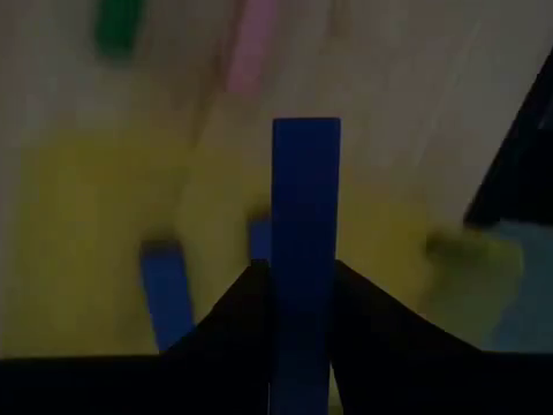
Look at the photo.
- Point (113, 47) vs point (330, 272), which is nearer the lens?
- point (330, 272)
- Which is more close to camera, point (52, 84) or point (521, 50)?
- point (52, 84)
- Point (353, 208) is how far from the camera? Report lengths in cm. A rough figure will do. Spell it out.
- twenty-six centimetres
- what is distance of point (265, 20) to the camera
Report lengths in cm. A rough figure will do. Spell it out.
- twenty centimetres
